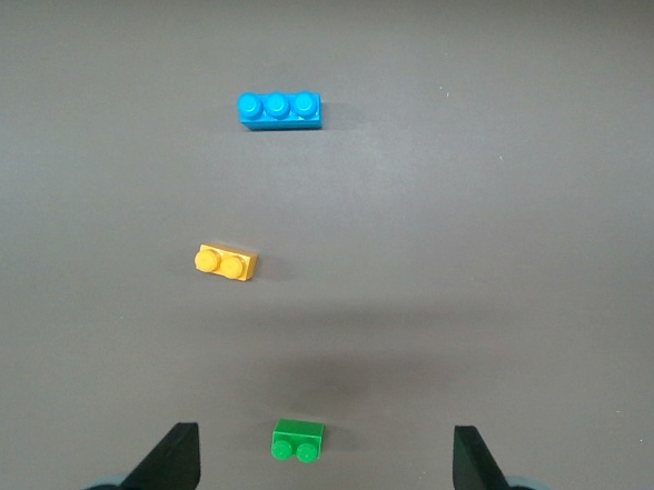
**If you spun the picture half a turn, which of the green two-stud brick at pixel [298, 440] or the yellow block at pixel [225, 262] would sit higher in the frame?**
the green two-stud brick

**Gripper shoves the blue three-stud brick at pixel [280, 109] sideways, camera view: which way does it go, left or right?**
left

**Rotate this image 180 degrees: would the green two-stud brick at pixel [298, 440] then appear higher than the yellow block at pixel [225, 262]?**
yes

